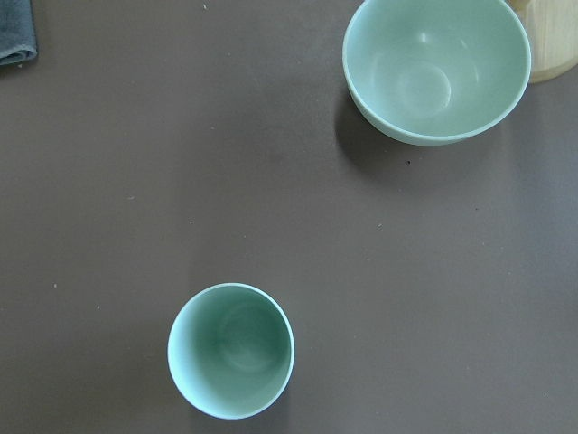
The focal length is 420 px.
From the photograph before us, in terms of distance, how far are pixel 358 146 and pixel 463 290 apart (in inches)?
5.60

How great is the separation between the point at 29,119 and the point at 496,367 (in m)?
0.443

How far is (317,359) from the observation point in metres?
0.322

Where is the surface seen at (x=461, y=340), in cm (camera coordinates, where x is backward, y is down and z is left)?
(-31.8, 9.5, -13.1)

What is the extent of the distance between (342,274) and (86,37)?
32.0cm

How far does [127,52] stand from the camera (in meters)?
0.383

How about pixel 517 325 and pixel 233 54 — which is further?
pixel 233 54

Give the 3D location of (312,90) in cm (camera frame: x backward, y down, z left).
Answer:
(-36.5, -10.9, -1.9)

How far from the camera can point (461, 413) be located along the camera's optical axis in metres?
0.308

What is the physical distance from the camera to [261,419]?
0.316m

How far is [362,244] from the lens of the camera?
0.336 m

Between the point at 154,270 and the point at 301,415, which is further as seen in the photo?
the point at 154,270

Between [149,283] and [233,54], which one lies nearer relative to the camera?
[149,283]

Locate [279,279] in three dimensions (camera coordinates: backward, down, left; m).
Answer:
(-0.335, 0.051, 0.009)

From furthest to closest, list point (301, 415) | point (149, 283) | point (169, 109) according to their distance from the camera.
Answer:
point (169, 109) → point (149, 283) → point (301, 415)

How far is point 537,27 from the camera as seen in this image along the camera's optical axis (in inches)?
13.89

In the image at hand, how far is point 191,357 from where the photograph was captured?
10.91 inches

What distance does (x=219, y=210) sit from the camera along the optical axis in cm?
34.9

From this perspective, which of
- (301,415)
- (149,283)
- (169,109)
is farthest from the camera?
(169,109)

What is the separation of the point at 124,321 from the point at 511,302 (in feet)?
1.000

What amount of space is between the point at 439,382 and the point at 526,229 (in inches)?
5.44

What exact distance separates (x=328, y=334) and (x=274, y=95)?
0.677 ft

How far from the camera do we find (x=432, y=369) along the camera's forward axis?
1.034 ft
